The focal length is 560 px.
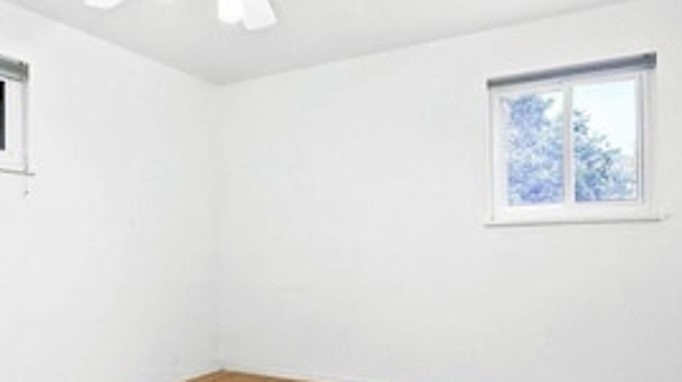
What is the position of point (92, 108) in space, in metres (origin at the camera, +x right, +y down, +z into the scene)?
(-1.66, -0.53, 3.54)

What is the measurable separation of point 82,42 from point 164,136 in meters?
0.90

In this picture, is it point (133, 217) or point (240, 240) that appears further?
point (240, 240)

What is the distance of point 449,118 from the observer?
396 cm

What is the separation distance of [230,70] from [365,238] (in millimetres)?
1688

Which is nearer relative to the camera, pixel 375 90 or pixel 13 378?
pixel 13 378

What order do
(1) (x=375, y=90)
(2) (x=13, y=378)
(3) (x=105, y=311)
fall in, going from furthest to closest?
(1) (x=375, y=90), (3) (x=105, y=311), (2) (x=13, y=378)

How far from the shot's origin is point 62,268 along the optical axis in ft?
10.5

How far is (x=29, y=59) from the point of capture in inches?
123

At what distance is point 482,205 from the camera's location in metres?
3.80

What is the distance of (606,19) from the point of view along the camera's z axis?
363 cm

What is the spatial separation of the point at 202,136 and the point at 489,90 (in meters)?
2.21

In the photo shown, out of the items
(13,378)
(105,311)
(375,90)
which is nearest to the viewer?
(13,378)

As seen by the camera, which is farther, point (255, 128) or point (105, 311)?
point (255, 128)

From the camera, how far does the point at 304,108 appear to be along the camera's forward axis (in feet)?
14.6

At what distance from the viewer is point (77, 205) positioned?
11.0 feet

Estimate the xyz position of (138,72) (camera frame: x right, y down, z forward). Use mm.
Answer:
(-1493, -826, 3943)

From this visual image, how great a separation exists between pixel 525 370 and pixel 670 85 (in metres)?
1.82

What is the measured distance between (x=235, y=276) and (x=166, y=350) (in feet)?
2.88

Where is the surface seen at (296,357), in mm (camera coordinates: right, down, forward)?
(-395, 1329, 4258)

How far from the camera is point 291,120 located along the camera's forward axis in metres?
4.49

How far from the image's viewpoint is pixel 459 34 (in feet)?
13.0

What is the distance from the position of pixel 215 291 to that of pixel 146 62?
1892mm
